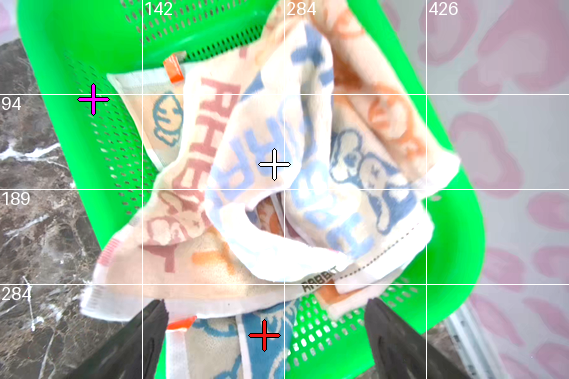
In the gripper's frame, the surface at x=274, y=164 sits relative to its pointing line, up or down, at 2.6 cm up.
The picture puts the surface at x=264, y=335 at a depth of 17.7 cm.
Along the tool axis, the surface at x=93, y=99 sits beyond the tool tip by 13.3 cm.
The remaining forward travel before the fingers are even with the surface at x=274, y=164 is 10.3 cm.
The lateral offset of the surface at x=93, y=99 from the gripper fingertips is 14.3 cm to the left.
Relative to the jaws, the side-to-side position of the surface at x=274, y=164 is 1.1 cm to the right.
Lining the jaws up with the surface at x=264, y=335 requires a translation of 0.2 cm to the right and 9.3 cm down.
